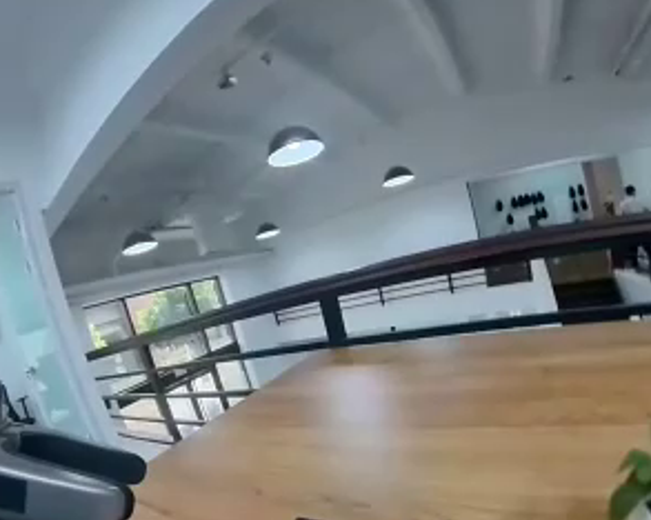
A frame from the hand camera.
which one closer to camera, the surface at <458, 81> or the surface at <454, 398>?
[a] the surface at <454, 398> [b] the surface at <458, 81>
[a]
In terms of depth, which comes first from the camera: the surface at <343, 101> or the surface at <463, 341>?
[a] the surface at <463, 341> [b] the surface at <343, 101>
[a]
the depth at the surface at <169, 87>?
[a] 1.62 m [b] 0.76 m [c] 3.44 m [d] 0.36 m
[a]
I want to know how far the surface at <427, 130> is from the camera.
[a] 12.10 m [b] 5.59 m
[b]
How far back from the lens is the surface at <54, 381>?
[a] 4.20 m [b] 2.11 m
[b]
